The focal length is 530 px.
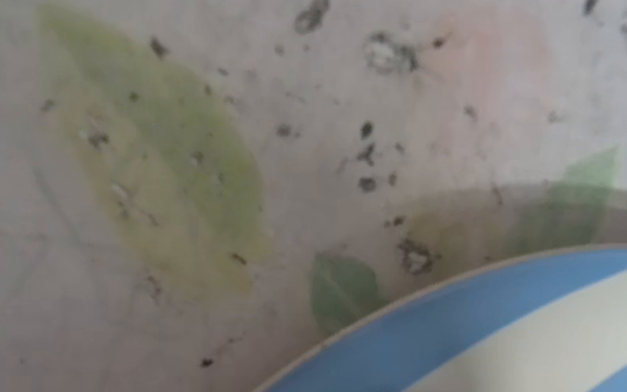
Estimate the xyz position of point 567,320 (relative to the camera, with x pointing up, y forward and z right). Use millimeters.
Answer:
(-23, 101, 49)

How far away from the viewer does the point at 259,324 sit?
8.9cm

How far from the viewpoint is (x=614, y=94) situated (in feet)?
0.321

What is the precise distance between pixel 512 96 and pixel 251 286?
0.173ft

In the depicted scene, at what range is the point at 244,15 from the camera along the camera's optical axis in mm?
78

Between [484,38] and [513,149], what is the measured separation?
0.060 ft

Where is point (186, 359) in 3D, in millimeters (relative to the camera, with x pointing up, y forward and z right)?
(-26, 87, -21)

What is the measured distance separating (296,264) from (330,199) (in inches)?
0.45

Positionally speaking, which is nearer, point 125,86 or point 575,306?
point 125,86

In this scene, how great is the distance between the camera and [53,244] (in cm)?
7.7

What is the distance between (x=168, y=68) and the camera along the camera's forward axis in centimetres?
7.6

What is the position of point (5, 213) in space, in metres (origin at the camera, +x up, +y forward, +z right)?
(-0.003, 0.075, -0.042)

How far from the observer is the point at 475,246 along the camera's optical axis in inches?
3.84

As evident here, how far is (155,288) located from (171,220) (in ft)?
0.035

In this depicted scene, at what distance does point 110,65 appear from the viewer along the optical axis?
2.93 inches

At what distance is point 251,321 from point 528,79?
60 millimetres

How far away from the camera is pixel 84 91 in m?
0.074

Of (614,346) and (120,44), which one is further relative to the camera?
(614,346)

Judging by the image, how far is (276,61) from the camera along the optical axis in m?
0.080
